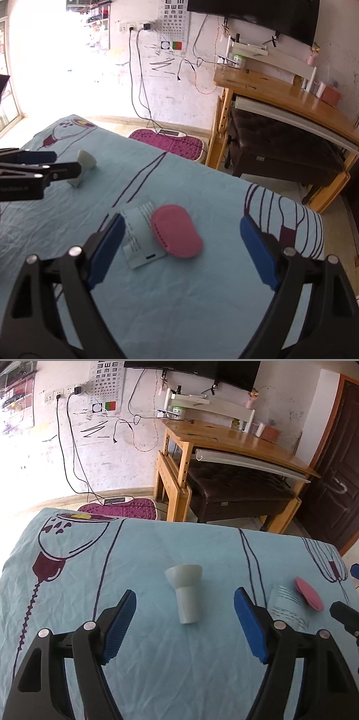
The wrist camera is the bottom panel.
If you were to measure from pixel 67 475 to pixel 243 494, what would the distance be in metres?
1.339

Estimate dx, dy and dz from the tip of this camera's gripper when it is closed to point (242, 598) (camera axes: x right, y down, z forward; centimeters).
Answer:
(3.7, -0.5, -3.0)

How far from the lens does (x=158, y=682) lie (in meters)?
0.096

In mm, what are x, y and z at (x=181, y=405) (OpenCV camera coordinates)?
(11, -969, 927)

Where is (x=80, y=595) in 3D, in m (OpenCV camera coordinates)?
(-0.092, 0.050, 0.133)

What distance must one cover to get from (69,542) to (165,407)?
1214mm

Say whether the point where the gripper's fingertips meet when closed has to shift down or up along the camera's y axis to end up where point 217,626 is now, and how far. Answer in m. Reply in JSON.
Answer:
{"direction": "down", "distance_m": 0.035}

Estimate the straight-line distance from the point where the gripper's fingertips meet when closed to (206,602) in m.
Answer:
0.035

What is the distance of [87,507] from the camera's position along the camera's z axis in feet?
3.785

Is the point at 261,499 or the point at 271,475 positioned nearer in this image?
the point at 261,499

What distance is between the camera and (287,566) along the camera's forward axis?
0.196 metres

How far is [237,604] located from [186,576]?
49 mm

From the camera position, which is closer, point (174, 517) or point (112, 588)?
point (112, 588)

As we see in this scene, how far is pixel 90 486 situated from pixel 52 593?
1406 mm

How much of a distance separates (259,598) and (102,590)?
159mm

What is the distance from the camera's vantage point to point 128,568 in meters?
0.160

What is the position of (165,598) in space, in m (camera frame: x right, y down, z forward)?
(-0.013, 0.052, 0.147)

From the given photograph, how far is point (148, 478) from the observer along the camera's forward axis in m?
1.389

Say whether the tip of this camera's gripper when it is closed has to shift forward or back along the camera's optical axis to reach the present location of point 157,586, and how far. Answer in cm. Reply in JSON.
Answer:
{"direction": "forward", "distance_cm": 2.5}

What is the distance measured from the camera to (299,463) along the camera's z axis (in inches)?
37.24

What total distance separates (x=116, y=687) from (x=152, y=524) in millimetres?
177

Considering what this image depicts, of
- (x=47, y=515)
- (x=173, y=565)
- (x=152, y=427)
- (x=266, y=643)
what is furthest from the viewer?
(x=152, y=427)

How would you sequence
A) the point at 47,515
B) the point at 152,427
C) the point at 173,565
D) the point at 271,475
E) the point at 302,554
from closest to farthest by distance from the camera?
1. the point at 173,565
2. the point at 47,515
3. the point at 302,554
4. the point at 152,427
5. the point at 271,475

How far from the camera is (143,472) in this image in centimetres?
133.1

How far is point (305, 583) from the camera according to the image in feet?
0.562

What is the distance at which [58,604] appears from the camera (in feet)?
0.398

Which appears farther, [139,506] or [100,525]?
[139,506]
